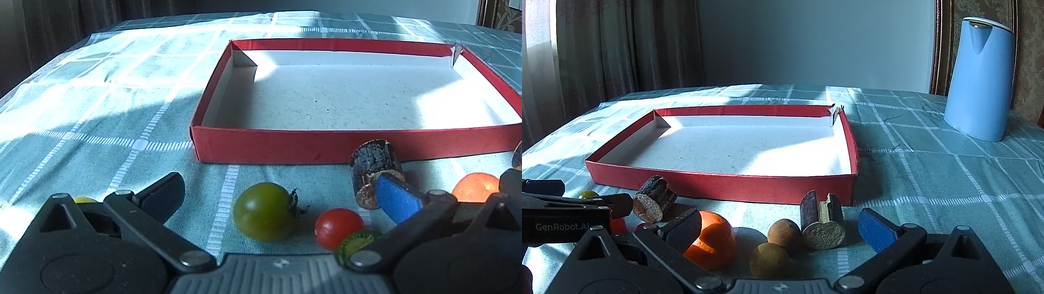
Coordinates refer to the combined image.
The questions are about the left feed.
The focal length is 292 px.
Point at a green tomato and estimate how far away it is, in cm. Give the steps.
Position in the image: (263, 211)
Edges: (240, 193), (294, 228)
Size in the image = sqrt((294 - 240)**2 + (228 - 193)**2) = 64 px
True size ~ 3.5 cm
Distance from the camera = focal length * true size / size in the image = 292 * 3.5 / 64 = 16.0 cm
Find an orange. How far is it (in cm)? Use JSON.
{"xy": [474, 187], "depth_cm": 14.9}
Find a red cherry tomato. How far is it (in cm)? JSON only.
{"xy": [338, 227], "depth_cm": 14.4}
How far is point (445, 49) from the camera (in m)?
0.36
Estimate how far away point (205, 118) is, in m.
0.23
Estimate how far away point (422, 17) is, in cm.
104.5
